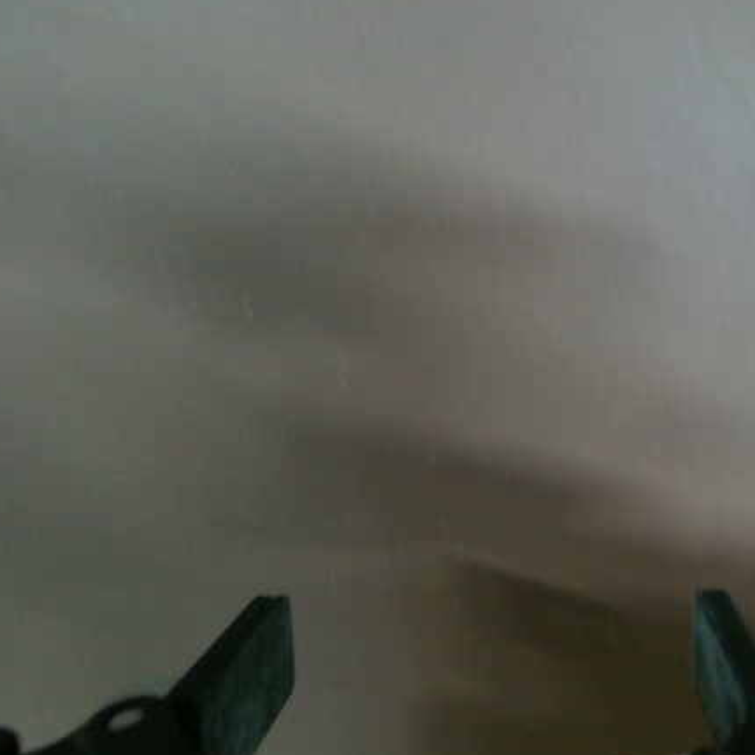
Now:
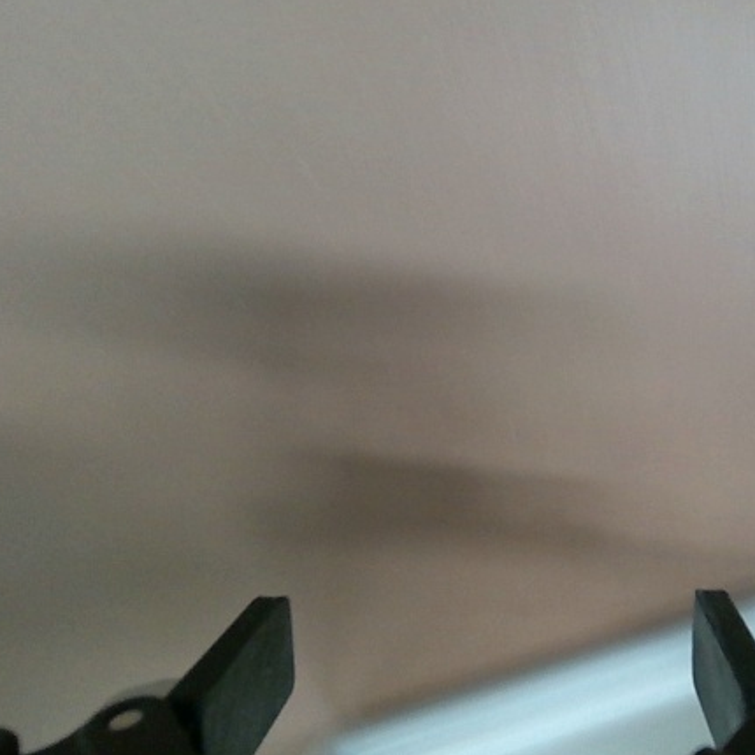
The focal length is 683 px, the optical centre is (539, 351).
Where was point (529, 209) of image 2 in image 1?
[673, 513]
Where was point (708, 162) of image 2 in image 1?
out of view
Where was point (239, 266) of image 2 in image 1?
[318, 525]
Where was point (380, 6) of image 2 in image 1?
[538, 265]
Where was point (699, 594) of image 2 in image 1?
on the gripper
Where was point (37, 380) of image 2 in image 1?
[62, 609]
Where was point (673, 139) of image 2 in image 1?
out of view
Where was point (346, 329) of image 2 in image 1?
[432, 609]
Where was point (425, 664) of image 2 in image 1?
out of view
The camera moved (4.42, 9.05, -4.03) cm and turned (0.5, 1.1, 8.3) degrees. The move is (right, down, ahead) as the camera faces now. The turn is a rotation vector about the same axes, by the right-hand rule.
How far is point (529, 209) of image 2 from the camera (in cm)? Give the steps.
Match in image 1: (673, 513)
Lens distortion: small
With the camera's turn undone = (673, 513) rotated by (-0.5, -1.1, -8.3) degrees = (682, 499)
Parallax in y = 499 − 209 = 290 px
Pixels from centre = 499 − 351 = 148 px
Depth = (focal length × move down − pixels from centre × move ahead) / parallax = (683 × 9.05 − 148 × (-4.03)) / 290 = (6181.15 − (-596.44)) / 290 = 6777.59 / 290 = 23.4 cm
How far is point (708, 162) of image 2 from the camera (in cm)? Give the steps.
Match in image 1: out of view, so can't triangulate
Depth by eye ≈ 23.2 cm
